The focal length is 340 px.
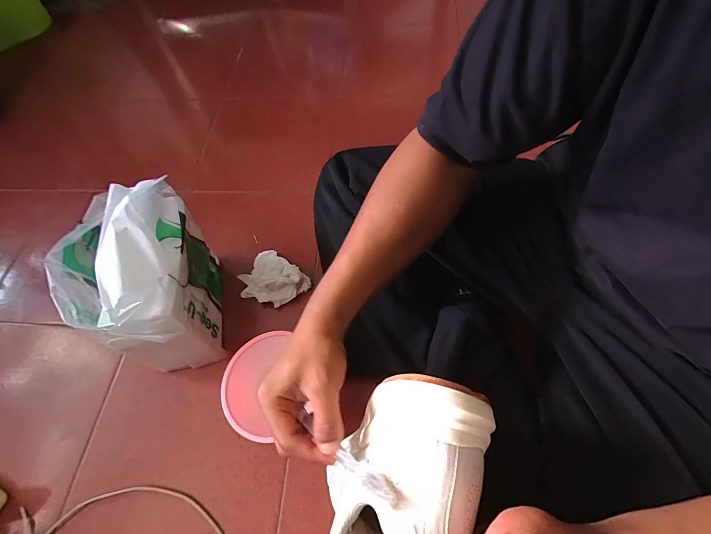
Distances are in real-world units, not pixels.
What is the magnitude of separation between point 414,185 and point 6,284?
2.647 ft

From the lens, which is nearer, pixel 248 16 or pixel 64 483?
pixel 64 483

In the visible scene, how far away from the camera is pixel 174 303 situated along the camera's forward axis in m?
0.42

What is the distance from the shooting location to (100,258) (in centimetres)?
40.0

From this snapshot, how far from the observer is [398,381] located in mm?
262

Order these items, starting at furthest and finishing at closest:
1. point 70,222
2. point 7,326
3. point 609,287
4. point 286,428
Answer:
1. point 70,222
2. point 7,326
3. point 609,287
4. point 286,428

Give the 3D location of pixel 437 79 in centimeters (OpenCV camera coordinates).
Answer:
(36.9, -84.2, 154.2)

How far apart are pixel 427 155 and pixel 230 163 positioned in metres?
1.25

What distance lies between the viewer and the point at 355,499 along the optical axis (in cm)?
25.2

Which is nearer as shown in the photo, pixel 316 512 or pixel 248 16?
pixel 316 512

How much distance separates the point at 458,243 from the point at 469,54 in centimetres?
22.4

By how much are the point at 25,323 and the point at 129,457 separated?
0.35 metres

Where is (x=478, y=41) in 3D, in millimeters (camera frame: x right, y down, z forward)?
(94, -172, 262)

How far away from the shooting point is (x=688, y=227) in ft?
0.79

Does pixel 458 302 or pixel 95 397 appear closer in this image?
pixel 458 302

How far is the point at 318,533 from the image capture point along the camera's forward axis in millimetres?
435

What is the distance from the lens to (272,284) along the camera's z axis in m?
0.56

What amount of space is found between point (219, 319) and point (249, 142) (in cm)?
94.9

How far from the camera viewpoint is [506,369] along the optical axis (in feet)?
1.24

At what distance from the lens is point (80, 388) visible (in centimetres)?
54.2

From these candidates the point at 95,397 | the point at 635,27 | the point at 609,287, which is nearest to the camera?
the point at 635,27

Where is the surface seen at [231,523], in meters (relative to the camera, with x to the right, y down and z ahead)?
(-0.162, 0.334, 0.447)

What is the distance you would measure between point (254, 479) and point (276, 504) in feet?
0.14
